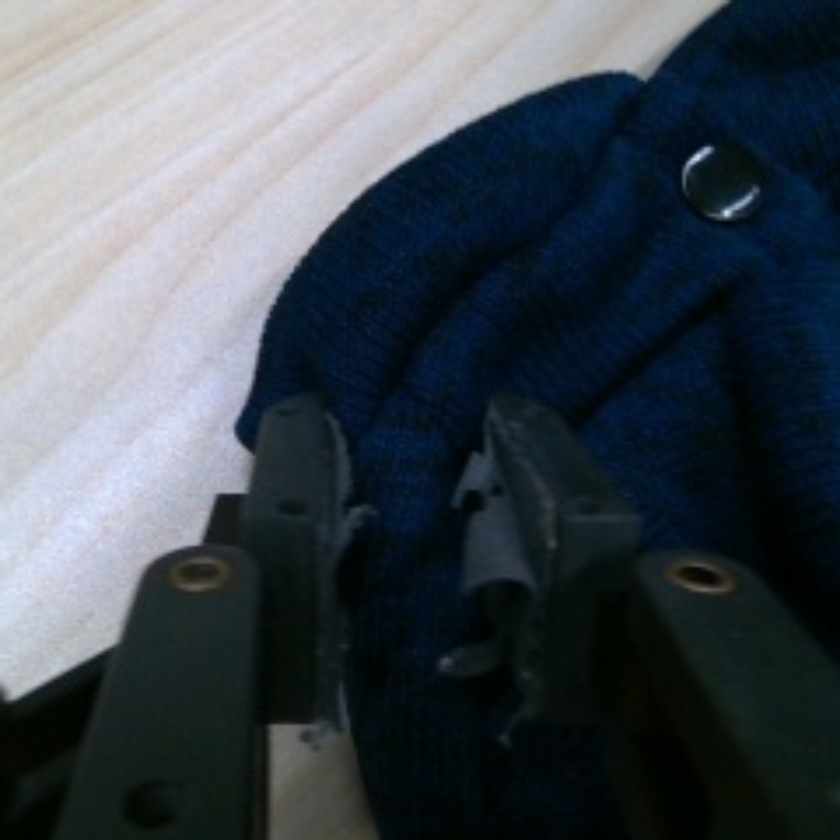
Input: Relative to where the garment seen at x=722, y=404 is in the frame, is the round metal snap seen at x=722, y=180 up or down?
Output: up
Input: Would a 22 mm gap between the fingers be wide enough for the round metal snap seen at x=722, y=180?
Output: yes
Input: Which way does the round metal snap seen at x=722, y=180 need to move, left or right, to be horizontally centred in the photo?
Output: left
